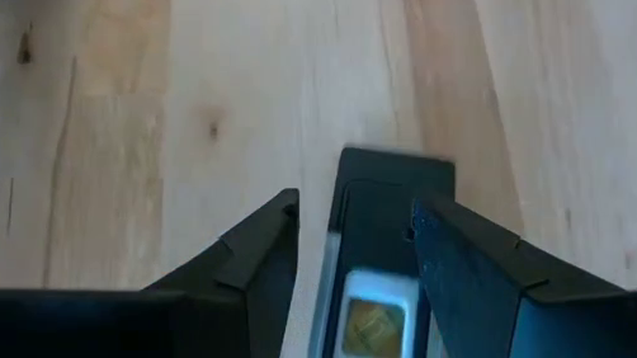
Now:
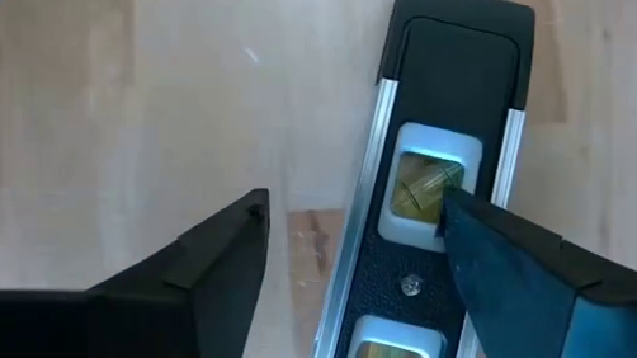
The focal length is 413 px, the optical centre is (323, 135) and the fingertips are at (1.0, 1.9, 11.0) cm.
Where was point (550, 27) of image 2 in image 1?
[517, 208]
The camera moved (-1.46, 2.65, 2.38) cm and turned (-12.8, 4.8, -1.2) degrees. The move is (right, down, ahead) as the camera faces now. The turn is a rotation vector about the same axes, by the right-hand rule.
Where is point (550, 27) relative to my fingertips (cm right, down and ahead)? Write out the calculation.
Same point in image 1: (517, 208)
Lens distortion: small
With the camera's turn undone = (517, 208) rotated by (12.8, -4.8, 1.2) degrees = (473, 118)
Shift in y = 118 - 27 = 91 px
Pixels from centre = 118 - 135 = -17 px
Depth = (focal length * move down - pixels from centre * move ahead) / shift = (413 * 2.65 - (-17) * 2.38) / 91 = (1094.45 - (-40.46)) / 91 = 1134.91 / 91 = 12.5 cm
Right of the camera = (x - centre x) * depth / focal length = (550 - 323) * 12.5 / 413 = 6.9 cm
Down from the camera = (y - centre y) * depth / focal length = (27 - 135) * 12.5 / 413 = -3.3 cm
Offset = (right, down, depth) - fingertips = (6.9, -3.3, 12.5) - (1.0, 1.9, 11.0) = (5.9, -5.2, 1.5) cm
Would the fingertips close on that exact spot? no
